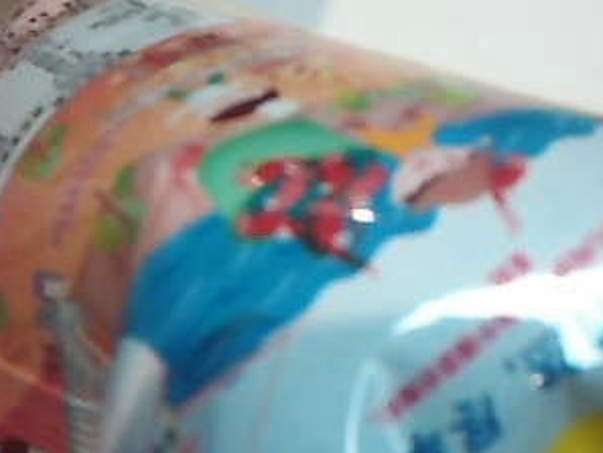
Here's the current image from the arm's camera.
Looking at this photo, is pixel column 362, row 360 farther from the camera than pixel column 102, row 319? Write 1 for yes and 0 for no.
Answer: 0
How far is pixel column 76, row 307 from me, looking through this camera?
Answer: 9.1 cm
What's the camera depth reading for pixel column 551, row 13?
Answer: 31.1 cm
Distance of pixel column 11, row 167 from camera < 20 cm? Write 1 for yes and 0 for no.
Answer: 1
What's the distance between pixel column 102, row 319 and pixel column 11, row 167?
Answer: 2.8 cm
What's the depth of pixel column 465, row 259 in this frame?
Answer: 6.3 cm
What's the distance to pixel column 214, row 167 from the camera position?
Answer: 7.8 cm
